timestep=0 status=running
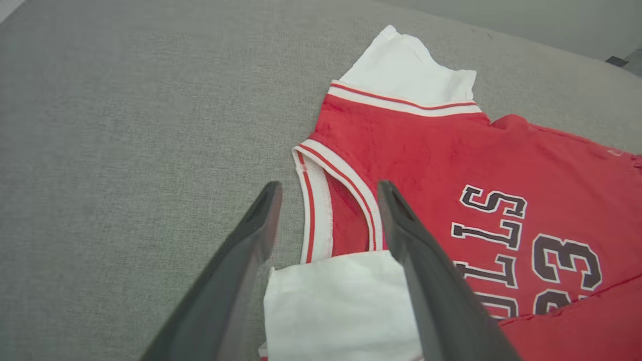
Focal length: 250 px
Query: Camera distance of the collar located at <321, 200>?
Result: About 7.8 inches
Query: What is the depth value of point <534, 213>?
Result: About 9.0 inches
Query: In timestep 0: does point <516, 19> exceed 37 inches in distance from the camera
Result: No
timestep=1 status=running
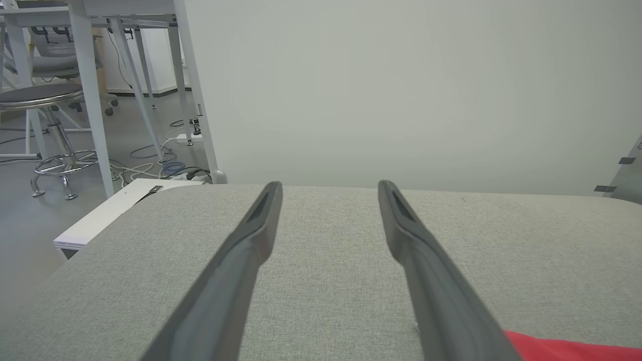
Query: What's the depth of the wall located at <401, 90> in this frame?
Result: About 23.7 inches
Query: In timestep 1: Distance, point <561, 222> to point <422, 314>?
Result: About 20.7 inches
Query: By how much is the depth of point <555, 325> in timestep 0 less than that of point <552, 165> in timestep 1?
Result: 18.3 inches
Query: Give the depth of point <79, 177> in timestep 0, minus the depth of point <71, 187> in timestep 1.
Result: -39.5 inches
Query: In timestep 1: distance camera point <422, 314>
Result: About 2.6 inches
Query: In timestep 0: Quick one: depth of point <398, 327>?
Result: About 6.3 inches
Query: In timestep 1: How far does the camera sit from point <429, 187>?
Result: About 28.9 inches
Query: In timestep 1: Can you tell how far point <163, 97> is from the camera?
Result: About 113.0 inches
